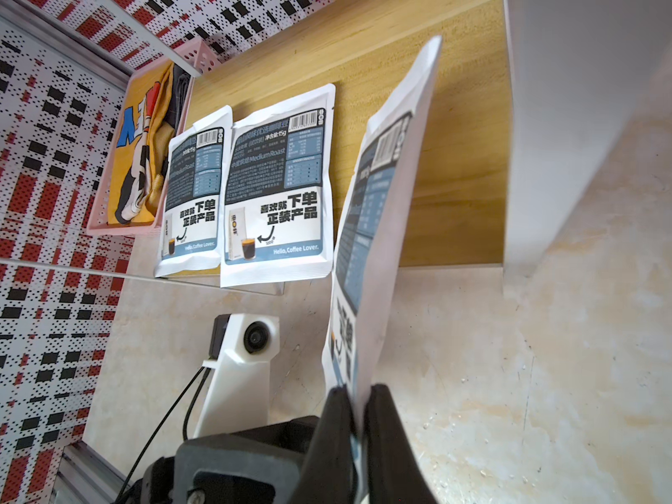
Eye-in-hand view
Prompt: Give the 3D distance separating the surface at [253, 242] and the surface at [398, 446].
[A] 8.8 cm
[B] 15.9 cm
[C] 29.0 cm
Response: B

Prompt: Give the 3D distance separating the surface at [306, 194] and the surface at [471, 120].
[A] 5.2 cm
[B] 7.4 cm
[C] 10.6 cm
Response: C

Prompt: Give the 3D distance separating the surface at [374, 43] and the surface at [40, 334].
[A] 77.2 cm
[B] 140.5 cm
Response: A

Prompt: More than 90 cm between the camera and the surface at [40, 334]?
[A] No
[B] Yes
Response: A

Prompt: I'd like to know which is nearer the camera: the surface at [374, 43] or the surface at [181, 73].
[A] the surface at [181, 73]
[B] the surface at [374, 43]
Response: B

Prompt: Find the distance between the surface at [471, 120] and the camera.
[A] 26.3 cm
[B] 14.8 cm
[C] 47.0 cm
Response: B

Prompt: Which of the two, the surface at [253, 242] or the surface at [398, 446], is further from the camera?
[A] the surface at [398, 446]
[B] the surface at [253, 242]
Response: B

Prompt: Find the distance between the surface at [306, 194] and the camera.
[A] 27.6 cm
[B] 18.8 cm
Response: B

